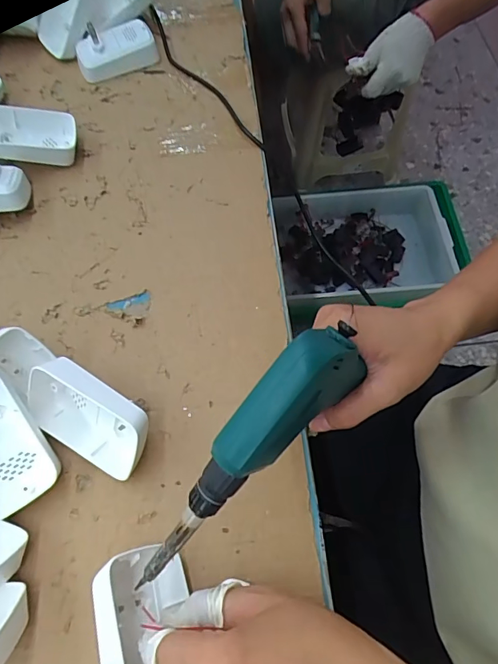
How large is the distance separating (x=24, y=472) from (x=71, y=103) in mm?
405

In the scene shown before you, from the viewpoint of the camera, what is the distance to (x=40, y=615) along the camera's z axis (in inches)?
11.51

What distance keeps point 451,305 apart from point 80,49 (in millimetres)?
487

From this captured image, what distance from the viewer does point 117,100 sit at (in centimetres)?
50.2

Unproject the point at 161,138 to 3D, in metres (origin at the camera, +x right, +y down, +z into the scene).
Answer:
(-0.094, -0.210, 0.480)

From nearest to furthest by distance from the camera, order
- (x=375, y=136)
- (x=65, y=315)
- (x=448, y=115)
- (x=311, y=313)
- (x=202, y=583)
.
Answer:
(x=202, y=583) < (x=65, y=315) < (x=311, y=313) < (x=375, y=136) < (x=448, y=115)

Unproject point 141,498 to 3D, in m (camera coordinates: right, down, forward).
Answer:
(-0.078, 0.121, 0.323)

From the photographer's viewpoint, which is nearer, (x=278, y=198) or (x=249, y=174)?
(x=249, y=174)

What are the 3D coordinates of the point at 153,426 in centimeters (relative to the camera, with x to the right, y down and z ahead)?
(-7.5, 7.4, 34.6)

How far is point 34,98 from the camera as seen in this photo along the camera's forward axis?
0.52 metres

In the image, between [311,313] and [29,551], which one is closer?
[29,551]

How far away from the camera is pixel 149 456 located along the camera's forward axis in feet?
1.10

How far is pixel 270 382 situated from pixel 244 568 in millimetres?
154

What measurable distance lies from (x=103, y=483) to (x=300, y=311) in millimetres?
830

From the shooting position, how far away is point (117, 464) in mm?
322

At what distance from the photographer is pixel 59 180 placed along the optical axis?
0.46m

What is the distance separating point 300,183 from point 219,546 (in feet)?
4.37

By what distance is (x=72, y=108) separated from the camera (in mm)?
498

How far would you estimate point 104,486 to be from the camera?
32.8 cm

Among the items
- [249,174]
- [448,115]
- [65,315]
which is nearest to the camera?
[65,315]

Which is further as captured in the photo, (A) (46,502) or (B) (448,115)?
(B) (448,115)

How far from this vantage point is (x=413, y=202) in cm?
131.7

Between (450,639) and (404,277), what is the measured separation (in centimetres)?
100.2
